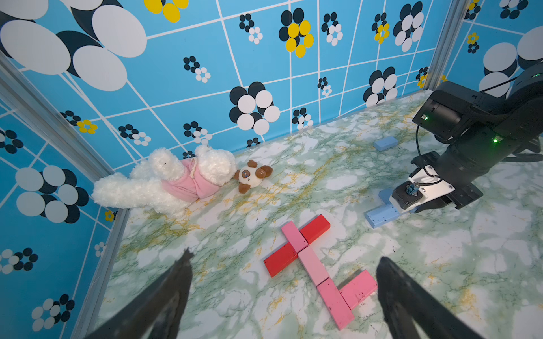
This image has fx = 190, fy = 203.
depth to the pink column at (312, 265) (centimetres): 35.0
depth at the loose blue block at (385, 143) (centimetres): 55.7
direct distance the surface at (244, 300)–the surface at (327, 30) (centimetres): 66.5
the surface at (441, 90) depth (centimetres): 28.4
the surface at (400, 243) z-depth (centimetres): 37.0
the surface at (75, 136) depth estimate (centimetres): 47.1
